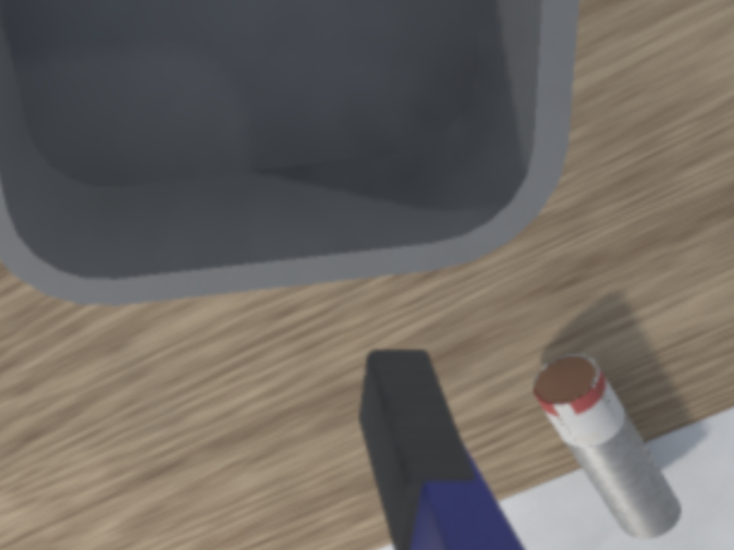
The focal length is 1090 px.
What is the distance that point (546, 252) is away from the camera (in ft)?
1.147

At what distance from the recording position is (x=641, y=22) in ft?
1.033

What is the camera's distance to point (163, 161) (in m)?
0.307

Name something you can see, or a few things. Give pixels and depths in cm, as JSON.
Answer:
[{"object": "battery", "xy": [606, 445], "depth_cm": 36.7}]

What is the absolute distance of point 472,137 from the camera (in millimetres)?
305
